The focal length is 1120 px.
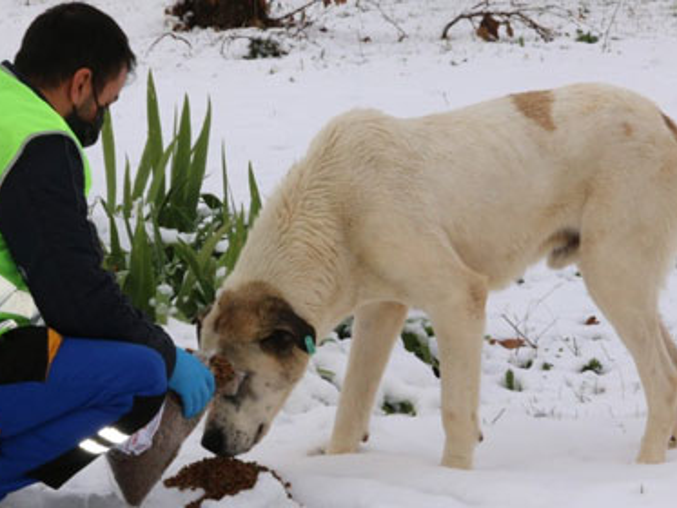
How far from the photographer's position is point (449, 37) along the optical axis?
15.0 m

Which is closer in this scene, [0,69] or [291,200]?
[0,69]

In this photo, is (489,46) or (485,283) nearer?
(485,283)

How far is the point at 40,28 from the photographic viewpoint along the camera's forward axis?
3348mm

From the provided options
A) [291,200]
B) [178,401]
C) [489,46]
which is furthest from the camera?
[489,46]

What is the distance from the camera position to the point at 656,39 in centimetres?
1428

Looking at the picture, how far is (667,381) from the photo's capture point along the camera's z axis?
4776 mm

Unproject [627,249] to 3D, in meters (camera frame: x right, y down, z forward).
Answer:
(1.17, -0.02, 4.74)

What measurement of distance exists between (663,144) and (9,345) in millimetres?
2858

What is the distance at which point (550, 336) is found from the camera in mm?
6417

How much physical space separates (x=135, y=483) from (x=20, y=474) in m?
0.47

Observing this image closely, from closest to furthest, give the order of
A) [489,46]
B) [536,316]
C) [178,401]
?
1. [178,401]
2. [536,316]
3. [489,46]

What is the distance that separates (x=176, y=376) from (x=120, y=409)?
0.28 meters

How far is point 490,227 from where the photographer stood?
4.62 metres

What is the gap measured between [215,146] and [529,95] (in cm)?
444

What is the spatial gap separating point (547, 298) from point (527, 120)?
2430 mm

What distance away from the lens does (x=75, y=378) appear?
321cm

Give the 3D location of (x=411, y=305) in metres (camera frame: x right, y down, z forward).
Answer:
(0.28, 0.20, 4.41)

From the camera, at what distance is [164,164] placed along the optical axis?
6.03 m

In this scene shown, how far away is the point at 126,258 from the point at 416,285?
2.04 metres

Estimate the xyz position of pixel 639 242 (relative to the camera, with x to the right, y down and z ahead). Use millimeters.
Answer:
(1226, -48, 4749)

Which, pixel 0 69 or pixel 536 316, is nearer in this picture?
pixel 0 69

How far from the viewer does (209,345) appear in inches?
164
